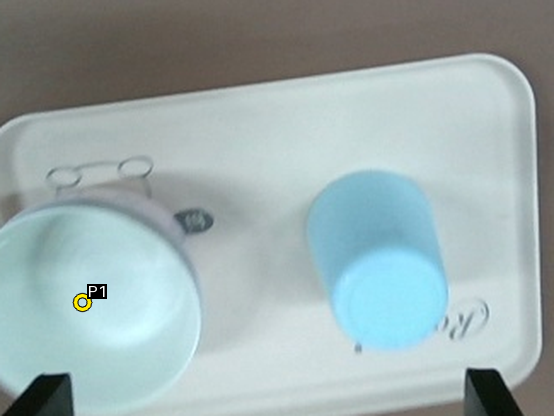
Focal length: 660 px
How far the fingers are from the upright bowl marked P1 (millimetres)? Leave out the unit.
247

